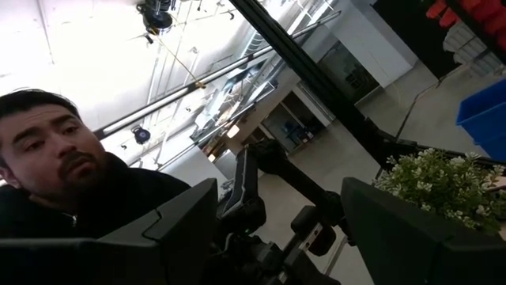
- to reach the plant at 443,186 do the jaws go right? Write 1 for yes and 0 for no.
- 1
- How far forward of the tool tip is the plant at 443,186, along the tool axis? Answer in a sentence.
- Depth-wise, along the approach, the plant at 443,186 lies in front of the fingers by 23.3 cm.
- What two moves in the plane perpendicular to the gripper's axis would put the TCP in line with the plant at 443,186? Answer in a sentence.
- The gripper should go 26.8 cm to the right and 13.3 cm down.
